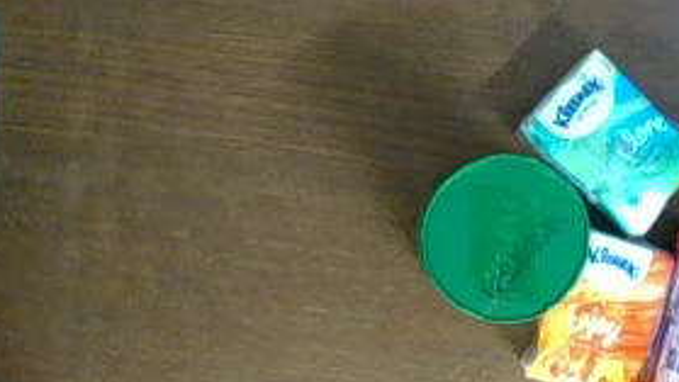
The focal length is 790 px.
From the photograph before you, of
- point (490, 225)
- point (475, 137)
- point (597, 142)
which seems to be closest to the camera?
point (490, 225)

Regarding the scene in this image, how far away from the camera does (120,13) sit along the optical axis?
16.06 inches

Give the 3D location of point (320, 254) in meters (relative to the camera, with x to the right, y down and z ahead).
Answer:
(-0.009, 0.032, 0.395)

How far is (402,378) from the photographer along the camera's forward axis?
389 mm

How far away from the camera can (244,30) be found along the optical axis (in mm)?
402

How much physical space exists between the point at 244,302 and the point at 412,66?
14.4 centimetres

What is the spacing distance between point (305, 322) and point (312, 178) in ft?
0.23

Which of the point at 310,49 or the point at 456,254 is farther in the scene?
the point at 310,49

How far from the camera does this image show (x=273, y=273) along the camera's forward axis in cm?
39.6

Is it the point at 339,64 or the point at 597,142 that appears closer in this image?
the point at 597,142

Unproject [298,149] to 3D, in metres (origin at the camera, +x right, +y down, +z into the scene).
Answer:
(-0.020, -0.021, 0.398)

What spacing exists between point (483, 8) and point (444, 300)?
0.481ft

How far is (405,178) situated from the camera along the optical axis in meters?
0.39

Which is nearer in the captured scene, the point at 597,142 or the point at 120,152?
the point at 597,142

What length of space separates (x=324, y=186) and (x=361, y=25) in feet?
0.27

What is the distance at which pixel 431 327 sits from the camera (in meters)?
0.39

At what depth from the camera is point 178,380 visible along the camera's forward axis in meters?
0.40

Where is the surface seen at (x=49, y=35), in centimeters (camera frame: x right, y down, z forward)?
(-14.7, -7.9, 41.1)

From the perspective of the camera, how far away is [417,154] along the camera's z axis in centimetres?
39.3

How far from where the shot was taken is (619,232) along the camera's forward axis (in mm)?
369

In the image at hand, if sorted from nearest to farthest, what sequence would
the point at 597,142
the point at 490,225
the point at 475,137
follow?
the point at 490,225 → the point at 597,142 → the point at 475,137

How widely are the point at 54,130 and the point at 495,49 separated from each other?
0.741 feet

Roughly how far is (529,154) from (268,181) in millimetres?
130
